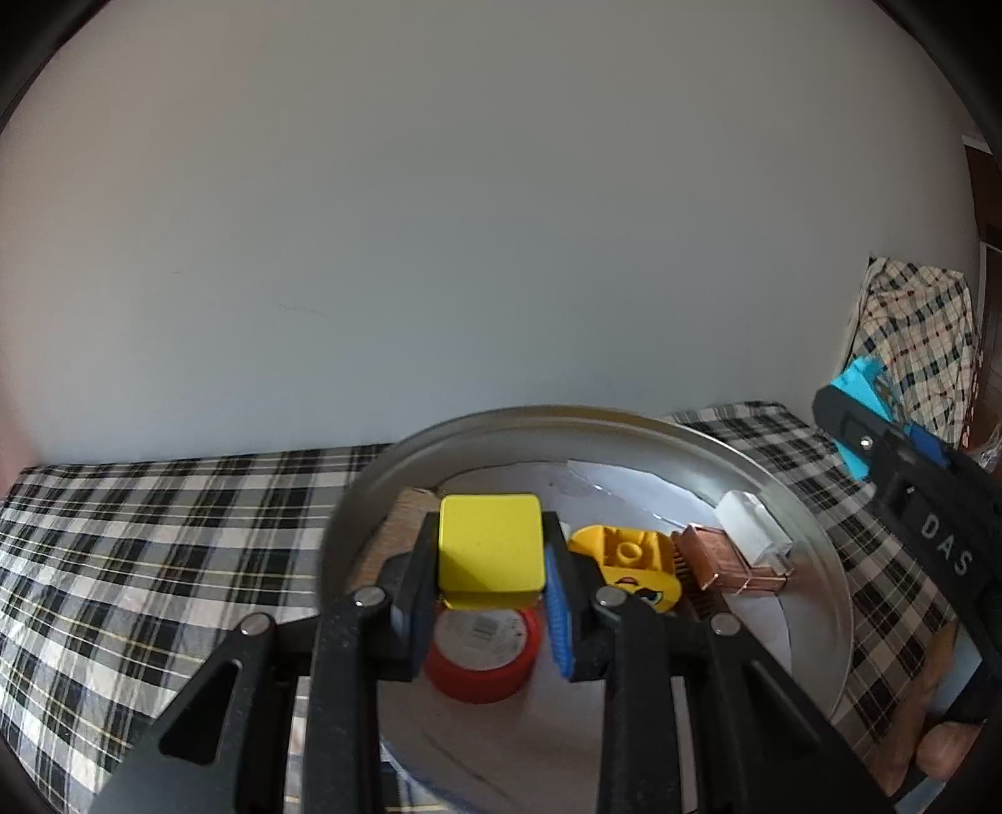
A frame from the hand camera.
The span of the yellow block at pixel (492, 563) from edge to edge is 2.8 cm.
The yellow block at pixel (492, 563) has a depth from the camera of 9.6 cm.
